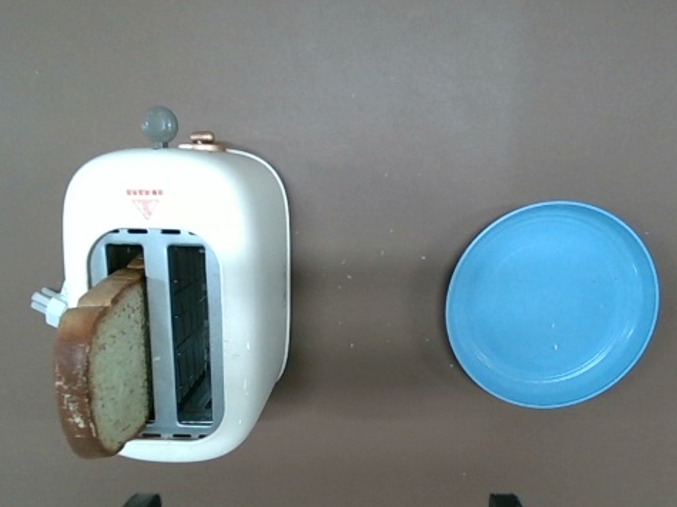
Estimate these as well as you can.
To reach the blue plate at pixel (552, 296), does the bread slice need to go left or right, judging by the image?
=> right
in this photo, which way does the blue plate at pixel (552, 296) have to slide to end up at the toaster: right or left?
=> left
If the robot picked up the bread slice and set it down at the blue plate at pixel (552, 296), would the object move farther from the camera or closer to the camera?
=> farther
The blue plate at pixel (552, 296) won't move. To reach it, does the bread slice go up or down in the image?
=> up
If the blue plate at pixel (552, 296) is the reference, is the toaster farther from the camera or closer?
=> closer
